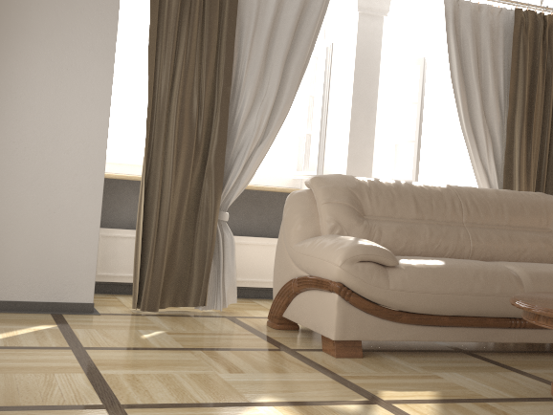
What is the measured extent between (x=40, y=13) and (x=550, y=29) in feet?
11.6

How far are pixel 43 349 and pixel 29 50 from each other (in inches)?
69.7

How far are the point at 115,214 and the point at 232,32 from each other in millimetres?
1509

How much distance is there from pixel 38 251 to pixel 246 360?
1.54 metres

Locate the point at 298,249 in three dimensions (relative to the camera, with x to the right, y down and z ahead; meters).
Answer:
(0.12, 0.22, 4.56)

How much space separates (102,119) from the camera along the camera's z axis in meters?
4.82

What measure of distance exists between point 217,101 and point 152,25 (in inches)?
24.0

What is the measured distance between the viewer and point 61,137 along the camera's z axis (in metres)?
4.75

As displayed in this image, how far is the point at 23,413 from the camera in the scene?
8.99ft

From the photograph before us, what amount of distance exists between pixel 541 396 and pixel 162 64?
284 cm

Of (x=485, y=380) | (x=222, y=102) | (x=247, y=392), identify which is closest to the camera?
(x=247, y=392)

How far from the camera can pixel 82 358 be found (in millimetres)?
3640

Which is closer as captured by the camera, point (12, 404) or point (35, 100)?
point (12, 404)

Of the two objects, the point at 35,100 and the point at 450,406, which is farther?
the point at 35,100

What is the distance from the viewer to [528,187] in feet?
19.3

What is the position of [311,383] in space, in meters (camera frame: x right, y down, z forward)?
(0.14, 0.71, 3.47)

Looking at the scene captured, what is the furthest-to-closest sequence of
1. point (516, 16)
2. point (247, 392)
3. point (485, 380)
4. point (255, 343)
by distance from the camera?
point (516, 16) > point (255, 343) > point (485, 380) > point (247, 392)

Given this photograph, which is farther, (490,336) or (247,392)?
(490,336)

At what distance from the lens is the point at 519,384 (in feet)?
12.3

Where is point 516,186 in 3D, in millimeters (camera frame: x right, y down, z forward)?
(1675, -144, 5881)

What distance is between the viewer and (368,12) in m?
5.92

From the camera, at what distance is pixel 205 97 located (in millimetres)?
5126

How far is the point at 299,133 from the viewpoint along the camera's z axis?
610cm
